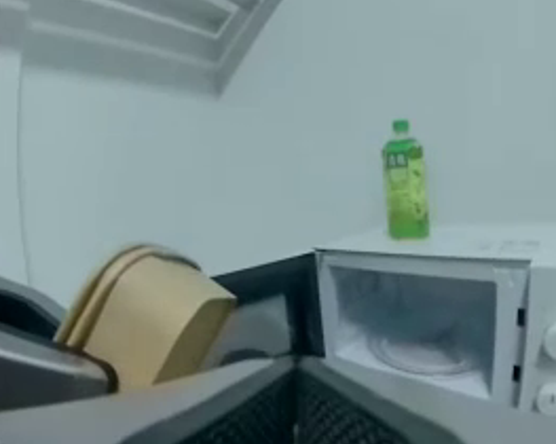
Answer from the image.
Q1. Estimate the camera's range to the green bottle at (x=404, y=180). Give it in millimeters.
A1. ~496 millimeters.

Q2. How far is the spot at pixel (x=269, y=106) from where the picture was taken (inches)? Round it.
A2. ~53 inches.

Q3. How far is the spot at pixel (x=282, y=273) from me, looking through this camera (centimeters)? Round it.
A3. ~52 centimeters.

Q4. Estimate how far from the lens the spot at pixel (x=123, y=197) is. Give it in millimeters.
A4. ~1216 millimeters.

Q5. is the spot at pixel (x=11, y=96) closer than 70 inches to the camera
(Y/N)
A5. Y.

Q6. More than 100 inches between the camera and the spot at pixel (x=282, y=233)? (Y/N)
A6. N.

